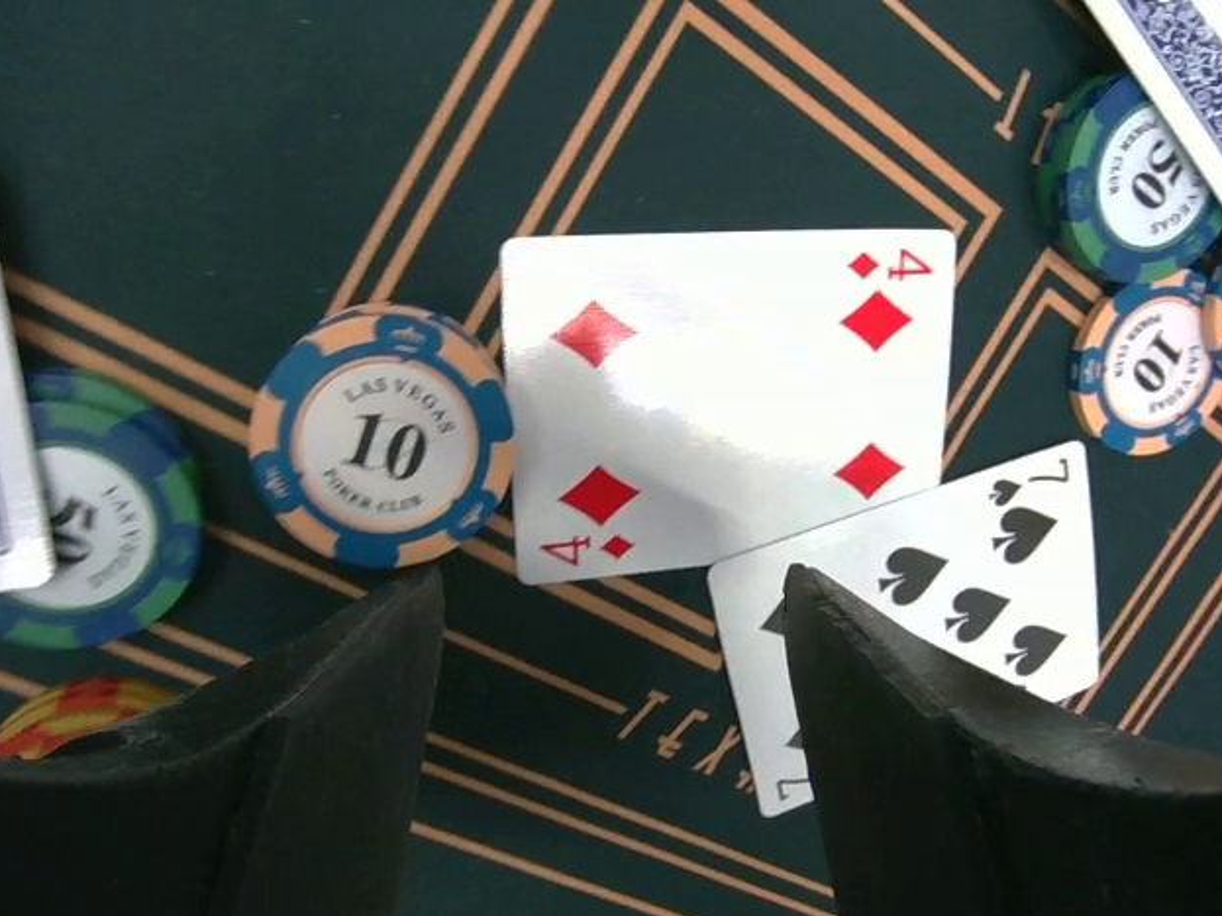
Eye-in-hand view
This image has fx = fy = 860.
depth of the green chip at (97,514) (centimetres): 13.0
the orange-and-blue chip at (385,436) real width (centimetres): 3.8
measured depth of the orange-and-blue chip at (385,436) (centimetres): 13.1
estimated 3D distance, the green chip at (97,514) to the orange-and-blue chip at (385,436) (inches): 1.8
